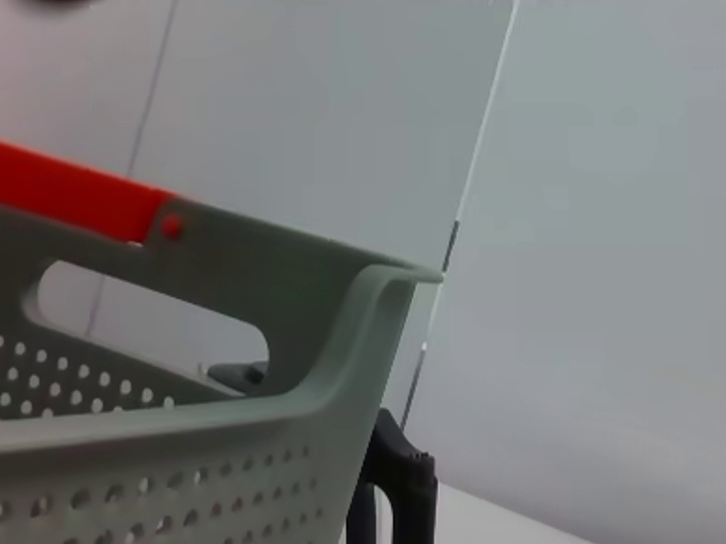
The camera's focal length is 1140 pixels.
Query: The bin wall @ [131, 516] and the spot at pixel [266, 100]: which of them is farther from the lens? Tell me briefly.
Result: The spot at pixel [266, 100] is farther.
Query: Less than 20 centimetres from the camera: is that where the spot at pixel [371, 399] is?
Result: no
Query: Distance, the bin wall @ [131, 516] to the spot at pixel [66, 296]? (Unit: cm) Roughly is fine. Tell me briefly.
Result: 35 centimetres or so.
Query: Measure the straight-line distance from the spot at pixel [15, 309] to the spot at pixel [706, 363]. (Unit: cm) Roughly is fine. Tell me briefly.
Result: 55 centimetres or so.
